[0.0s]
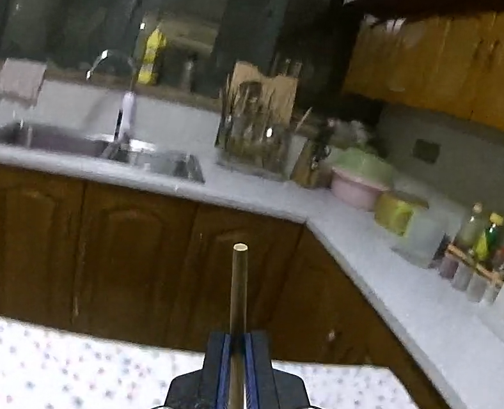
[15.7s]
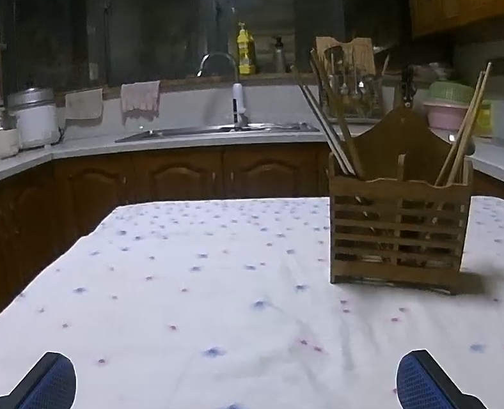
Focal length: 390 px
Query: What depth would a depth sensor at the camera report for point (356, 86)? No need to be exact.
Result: roughly 5 ft
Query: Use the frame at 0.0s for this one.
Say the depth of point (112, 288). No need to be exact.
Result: roughly 4 ft
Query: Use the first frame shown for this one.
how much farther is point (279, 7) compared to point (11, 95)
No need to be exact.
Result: roughly 1 ft
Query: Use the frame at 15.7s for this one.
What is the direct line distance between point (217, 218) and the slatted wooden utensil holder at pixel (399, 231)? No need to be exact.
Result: roughly 1 ft
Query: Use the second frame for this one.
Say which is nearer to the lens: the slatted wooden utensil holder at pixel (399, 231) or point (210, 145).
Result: the slatted wooden utensil holder at pixel (399, 231)
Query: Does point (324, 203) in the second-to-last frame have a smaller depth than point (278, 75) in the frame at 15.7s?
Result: yep
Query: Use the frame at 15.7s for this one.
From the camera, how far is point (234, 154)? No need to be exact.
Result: roughly 5 ft
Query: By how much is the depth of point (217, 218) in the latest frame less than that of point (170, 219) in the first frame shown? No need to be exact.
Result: 2 ft
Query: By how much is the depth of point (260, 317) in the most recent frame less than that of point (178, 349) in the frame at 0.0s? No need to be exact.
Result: 3 ft
